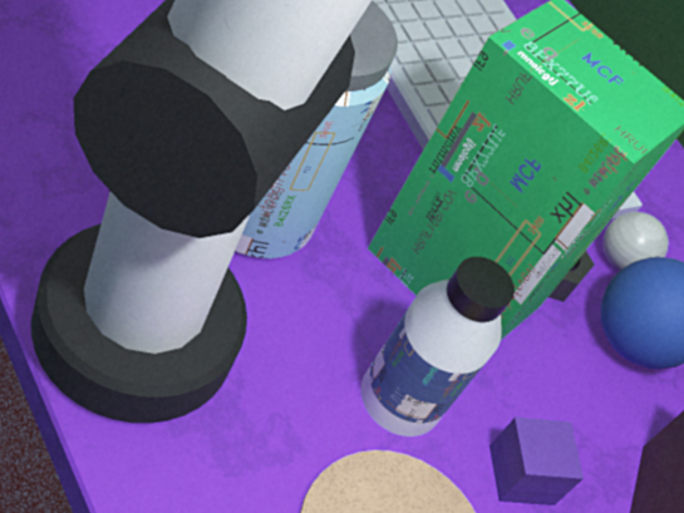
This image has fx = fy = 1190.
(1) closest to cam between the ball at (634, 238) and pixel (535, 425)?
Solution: Pixel (535, 425).
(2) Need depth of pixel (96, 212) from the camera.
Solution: 66.1 centimeters.
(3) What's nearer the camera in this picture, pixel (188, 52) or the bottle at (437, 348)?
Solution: Pixel (188, 52).
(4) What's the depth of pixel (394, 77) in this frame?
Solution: 79.1 centimeters.
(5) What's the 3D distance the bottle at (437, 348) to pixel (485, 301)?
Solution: 3.6 centimeters.
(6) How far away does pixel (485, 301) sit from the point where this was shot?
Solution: 56.2 centimeters.
